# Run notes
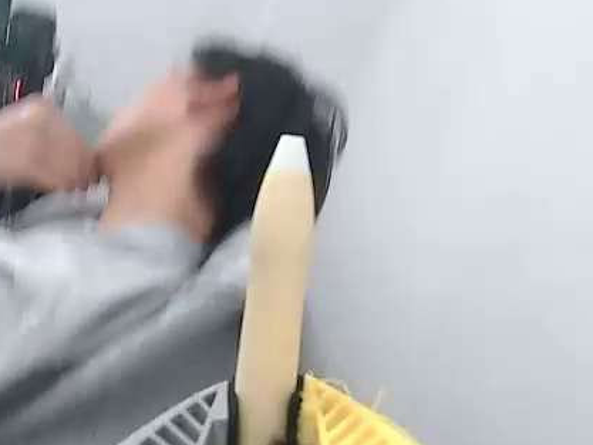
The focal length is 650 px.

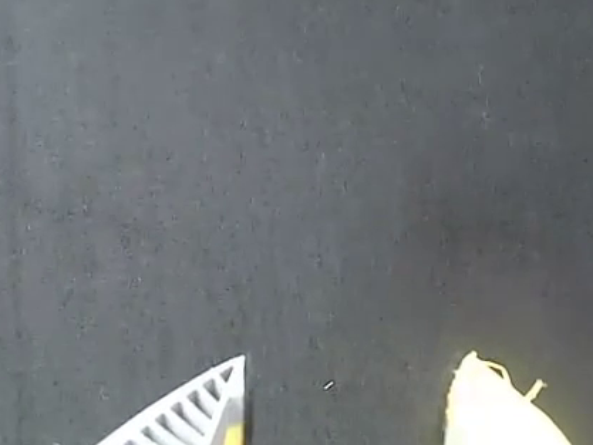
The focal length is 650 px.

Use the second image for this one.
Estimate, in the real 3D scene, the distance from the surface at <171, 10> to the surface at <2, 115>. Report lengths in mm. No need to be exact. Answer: around 76 mm
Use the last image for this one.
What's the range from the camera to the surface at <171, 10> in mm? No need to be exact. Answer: around 250 mm
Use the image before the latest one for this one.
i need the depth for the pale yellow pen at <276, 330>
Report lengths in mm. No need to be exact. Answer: around 122 mm
